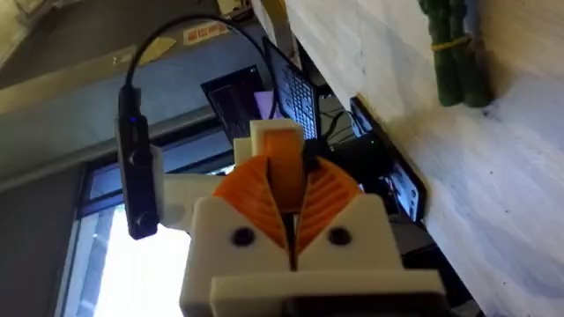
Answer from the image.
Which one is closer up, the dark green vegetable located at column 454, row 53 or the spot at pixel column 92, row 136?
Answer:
the dark green vegetable located at column 454, row 53
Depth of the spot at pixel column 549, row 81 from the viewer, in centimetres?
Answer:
19.3 centimetres
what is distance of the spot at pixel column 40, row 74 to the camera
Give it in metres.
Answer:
3.650 metres
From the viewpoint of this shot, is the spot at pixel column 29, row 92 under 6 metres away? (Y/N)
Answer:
Y
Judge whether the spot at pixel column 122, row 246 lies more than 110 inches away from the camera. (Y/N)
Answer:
Y
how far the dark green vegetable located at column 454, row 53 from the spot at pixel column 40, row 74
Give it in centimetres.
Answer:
455.6 centimetres
